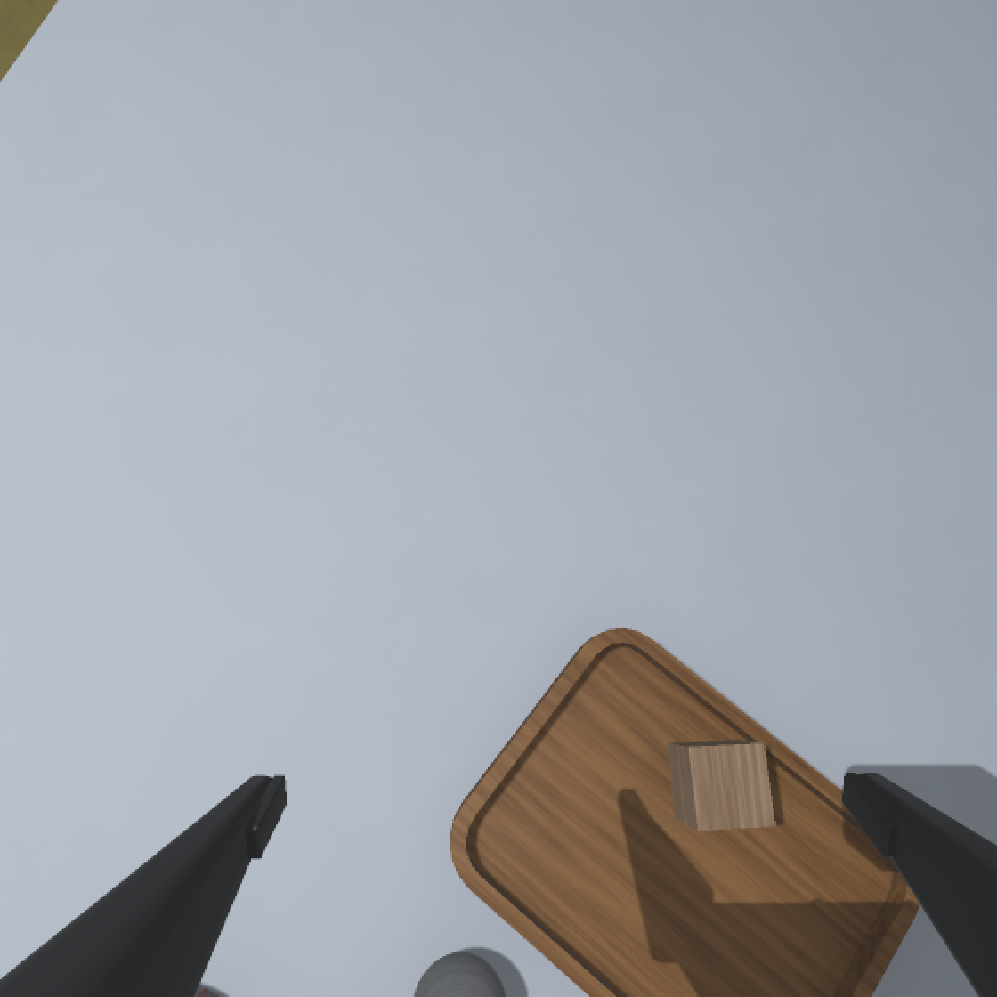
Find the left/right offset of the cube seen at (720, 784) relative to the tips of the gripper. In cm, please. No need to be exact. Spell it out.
Right: nine centimetres

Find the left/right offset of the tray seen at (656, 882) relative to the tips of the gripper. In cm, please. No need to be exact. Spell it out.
Right: seven centimetres

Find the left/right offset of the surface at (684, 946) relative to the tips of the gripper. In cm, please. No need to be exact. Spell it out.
Right: eight centimetres

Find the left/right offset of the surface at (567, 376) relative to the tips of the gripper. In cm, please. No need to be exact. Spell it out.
Right: three centimetres

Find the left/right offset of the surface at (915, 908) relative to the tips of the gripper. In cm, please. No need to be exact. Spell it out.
Right: nineteen centimetres

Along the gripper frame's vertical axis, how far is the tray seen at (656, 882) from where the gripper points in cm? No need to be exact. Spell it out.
Down: eighteen centimetres

